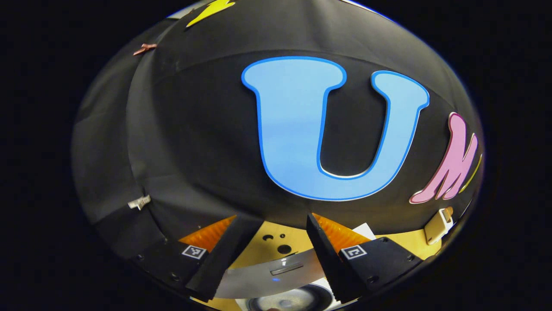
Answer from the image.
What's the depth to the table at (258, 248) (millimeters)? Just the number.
433
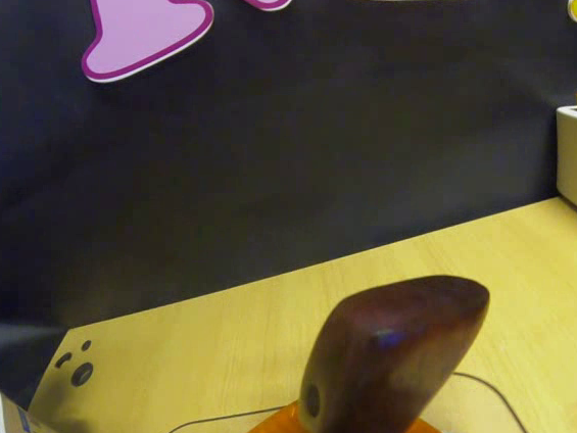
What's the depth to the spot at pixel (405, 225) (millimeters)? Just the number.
392
